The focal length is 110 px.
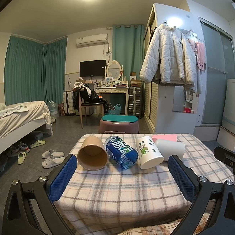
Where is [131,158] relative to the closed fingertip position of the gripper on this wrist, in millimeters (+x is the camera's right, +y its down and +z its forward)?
(32, 70, 161)

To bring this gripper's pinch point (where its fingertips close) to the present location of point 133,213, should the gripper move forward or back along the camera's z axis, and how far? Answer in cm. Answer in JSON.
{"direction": "forward", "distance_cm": 3.7}

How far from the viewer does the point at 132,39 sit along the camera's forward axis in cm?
235.7

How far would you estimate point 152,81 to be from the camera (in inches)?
44.96

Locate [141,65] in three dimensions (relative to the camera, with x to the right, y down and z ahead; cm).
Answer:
(57.5, -129.8, 251.0)

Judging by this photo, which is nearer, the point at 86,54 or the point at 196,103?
the point at 196,103

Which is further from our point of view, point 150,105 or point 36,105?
point 150,105

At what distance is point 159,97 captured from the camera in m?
1.246

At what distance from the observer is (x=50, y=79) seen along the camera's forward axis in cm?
297.8

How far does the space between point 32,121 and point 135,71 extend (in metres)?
2.445

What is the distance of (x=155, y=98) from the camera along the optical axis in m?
1.465

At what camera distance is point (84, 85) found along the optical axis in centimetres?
201.9

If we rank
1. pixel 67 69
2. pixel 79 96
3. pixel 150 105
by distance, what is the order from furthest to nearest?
1. pixel 67 69
2. pixel 150 105
3. pixel 79 96

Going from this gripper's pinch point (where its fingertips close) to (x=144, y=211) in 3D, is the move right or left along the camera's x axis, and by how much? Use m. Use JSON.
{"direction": "right", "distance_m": 0.050}

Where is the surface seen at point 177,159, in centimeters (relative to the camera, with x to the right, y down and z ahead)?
(5.8, 4.0, 9.0)

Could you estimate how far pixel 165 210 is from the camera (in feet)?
0.526

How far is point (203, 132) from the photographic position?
131.2 cm

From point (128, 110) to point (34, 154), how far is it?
2059 mm

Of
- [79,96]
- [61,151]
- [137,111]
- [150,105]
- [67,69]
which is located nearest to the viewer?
[61,151]

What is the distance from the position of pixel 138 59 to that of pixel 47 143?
265.7 cm

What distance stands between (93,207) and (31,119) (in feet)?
4.913

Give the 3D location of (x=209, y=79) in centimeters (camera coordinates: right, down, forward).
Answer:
(128.9, -57.0, 111.4)

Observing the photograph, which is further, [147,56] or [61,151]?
[61,151]

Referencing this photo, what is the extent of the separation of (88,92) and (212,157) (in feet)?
6.139

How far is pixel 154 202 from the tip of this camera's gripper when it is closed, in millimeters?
173

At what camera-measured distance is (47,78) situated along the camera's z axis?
2.976 meters

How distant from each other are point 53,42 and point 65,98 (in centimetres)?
215.0
